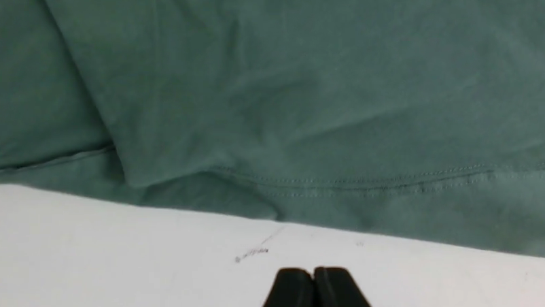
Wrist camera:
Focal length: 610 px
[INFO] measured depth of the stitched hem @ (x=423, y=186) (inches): 11.6
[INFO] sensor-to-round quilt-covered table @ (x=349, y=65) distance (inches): No round quilt-covered table in view
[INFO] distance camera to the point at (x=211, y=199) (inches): 11.8
